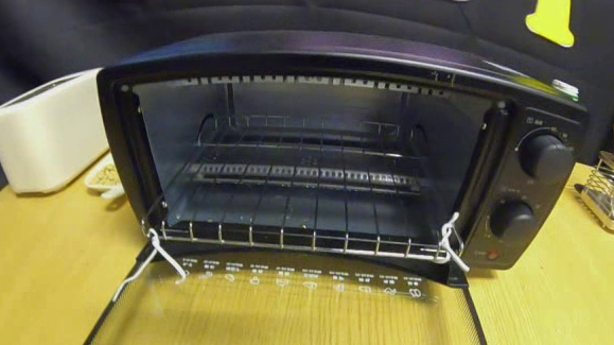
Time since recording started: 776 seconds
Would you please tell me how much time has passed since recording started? It has been 776 seconds since recording started.
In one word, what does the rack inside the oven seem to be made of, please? Metal
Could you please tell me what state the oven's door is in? Open, folded down
Can you tell if the white box-like appliance seen at 46,134 is more than 0.9 m away from the camera? Return a boolean. False
The black toaster oven seen at 538,187 from the small dish seen at 104,178, distance? Reply in plain English. Estimated: 0.466 m.
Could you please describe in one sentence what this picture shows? A black toaster oven with its glass door lowered and an empty wire rack inside stands on a light wooden surface, with a white appliance to its left and a wire item to its right.
Of the small dish seen at 104,178 and the black toaster oven seen at 538,187, which one is farther from the camera? Reply in plain English. It's the small dish.
